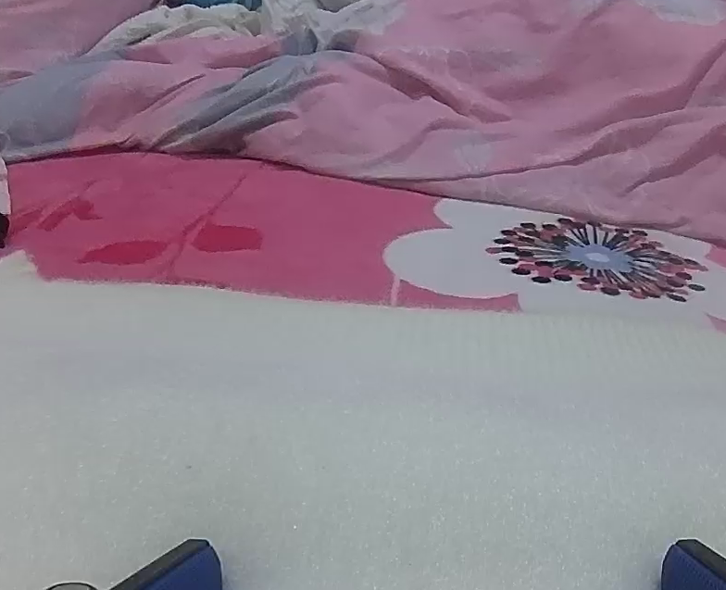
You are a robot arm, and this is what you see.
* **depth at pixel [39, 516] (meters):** 0.13
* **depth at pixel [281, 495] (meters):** 0.14
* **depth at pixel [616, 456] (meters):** 0.15
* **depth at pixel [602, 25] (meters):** 0.57
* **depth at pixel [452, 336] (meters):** 0.22
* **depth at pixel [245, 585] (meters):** 0.12
